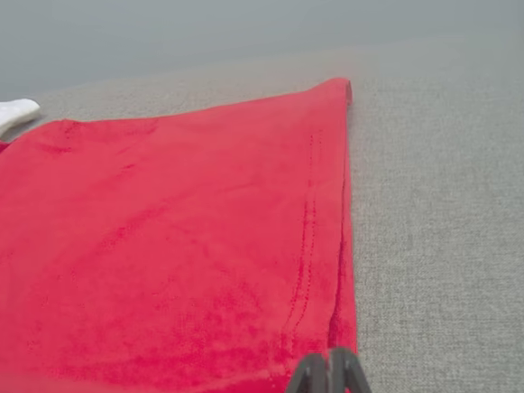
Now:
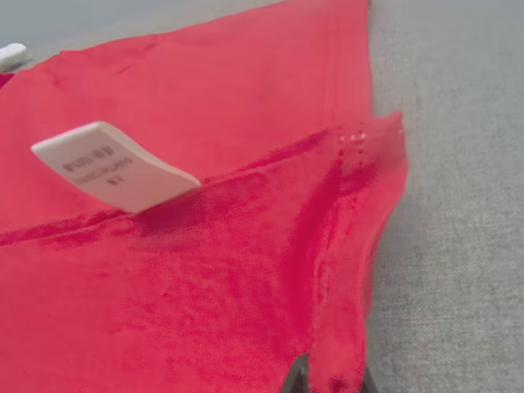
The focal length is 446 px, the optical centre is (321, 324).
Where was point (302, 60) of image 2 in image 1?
[307, 175]
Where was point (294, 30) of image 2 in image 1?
[300, 139]
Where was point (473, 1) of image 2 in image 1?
[463, 125]
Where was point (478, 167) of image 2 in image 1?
[458, 313]
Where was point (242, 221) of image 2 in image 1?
[251, 355]
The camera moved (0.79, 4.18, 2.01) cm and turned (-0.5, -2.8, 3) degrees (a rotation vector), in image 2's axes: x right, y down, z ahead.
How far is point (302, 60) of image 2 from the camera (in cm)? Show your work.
In image 1: (307, 175)
Lens distortion: small
With the camera's turn undone = (307, 175) rotated by (0.5, 2.8, -3) degrees = (321, 171)
Parallax in y = 171 − 60 = 111 px
Pixels from centre = 171 − 324 = -153 px
Depth = (focal length × move down − pixels from centre × move ahead) ÷ parallax = (446 × 4.18 − (-153) × 2.01) ÷ 111 = (1864.28 − (-307.53)) ÷ 111 = 2171.81 ÷ 111 = 19.6 cm
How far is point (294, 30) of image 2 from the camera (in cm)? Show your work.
In image 1: (300, 139)
Lens distortion: small
With the camera's turn undone = (300, 139) rotated by (0.5, 2.8, -3) degrees = (312, 136)
Parallax in y = 136 − 30 = 106 px
Pixels from centre = 136 − 324 = -188 px
Depth = (focal length × move down − pixels from centre × move ahead) ÷ parallax = (446 × 4.18 − (-188) × 2.01) ÷ 106 = (1864.28 − (-377.88)) ÷ 106 = 2242.16 ÷ 106 = 21.2 cm
